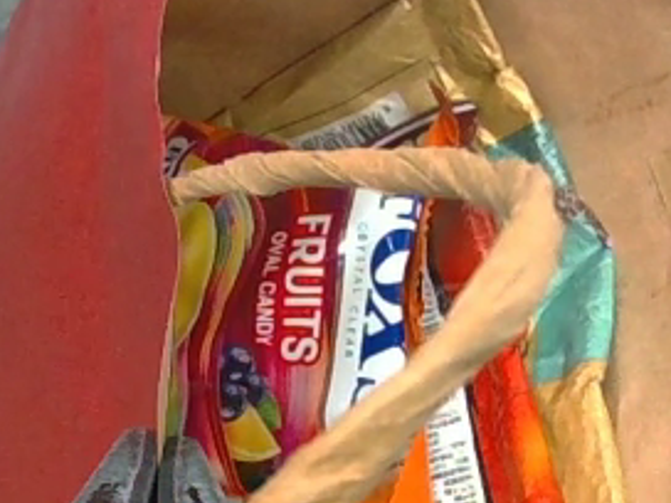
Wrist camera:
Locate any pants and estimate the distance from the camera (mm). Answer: Can't see any pants.
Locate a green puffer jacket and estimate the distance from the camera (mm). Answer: No green puffer jacket visible.
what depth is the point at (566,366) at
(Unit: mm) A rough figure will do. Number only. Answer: 294
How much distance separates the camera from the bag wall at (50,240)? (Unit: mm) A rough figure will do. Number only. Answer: 196
